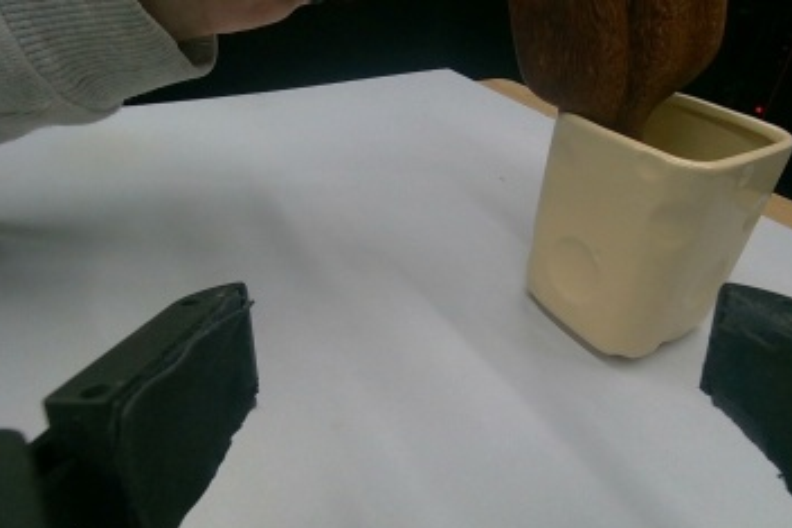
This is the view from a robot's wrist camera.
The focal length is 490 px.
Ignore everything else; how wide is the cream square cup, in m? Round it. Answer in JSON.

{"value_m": 0.10}

